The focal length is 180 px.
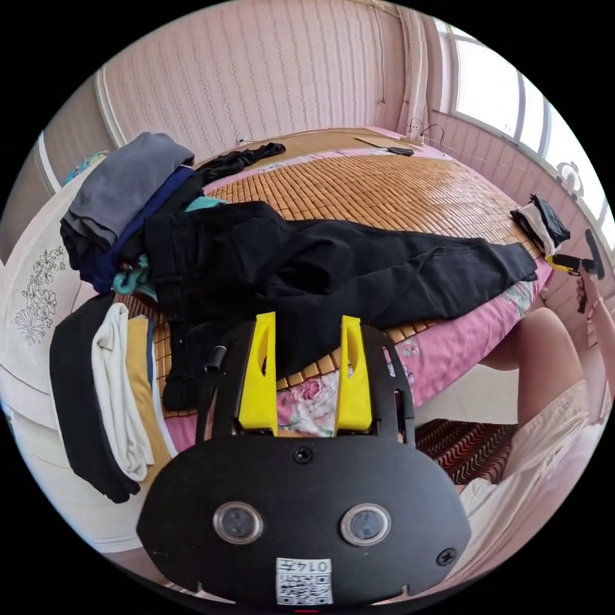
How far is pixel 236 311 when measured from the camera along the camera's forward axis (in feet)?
0.988

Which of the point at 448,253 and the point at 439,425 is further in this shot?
the point at 439,425

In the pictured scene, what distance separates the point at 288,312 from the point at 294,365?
0.079 meters

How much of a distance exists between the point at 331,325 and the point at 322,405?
0.400 ft

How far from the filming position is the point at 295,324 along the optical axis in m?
0.260

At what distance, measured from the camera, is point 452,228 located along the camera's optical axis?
394mm

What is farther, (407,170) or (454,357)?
(407,170)

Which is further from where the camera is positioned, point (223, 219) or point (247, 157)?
point (247, 157)

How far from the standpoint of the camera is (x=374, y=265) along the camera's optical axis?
0.327 metres

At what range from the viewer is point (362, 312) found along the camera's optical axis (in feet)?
0.905

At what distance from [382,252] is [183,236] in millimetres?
394

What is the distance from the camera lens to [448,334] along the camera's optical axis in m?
0.270

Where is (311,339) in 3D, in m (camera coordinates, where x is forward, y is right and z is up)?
(0.262, 0.003, -0.037)

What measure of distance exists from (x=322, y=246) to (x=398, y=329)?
20.0 cm

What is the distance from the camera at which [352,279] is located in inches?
11.91

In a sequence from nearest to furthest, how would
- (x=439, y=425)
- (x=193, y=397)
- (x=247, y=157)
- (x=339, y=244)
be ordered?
(x=193, y=397) < (x=339, y=244) < (x=439, y=425) < (x=247, y=157)

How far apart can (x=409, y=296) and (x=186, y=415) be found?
1.494 ft

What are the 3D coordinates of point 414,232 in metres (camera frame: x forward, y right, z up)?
(0.380, 0.261, 0.202)

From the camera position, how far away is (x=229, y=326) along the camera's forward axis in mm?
289

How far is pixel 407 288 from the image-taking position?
0.289 meters

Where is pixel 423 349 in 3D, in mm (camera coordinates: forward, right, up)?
(267, 193, -60)

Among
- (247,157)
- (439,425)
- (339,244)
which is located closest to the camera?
(339,244)
